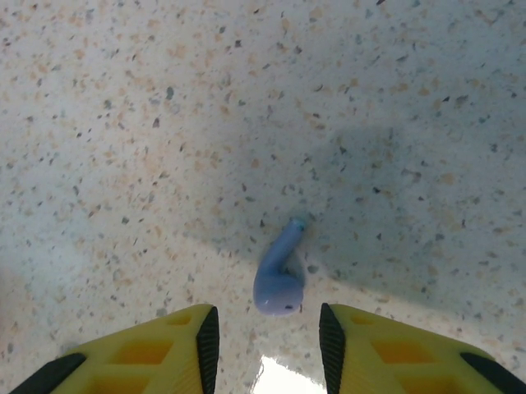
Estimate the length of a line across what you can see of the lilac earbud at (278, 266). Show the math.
Physical size ≈ 2.6 cm
Opposite edges: (278, 314), (279, 236)
Apparent size = √((279 - 278)² + (314 - 236)²) = 78 px
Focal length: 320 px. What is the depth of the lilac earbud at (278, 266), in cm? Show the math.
Distance from the camera = focal length × physical size / apparent size = 320 × 2.6 / 78 = 10.7 cm
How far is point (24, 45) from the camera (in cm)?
13.0
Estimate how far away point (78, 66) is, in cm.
12.4
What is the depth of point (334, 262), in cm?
10.7
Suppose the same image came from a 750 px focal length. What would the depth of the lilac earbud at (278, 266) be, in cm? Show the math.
Distance from the camera = focal length × physical size / apparent size = 750 × 2.6 / 78 = 25.0 cm
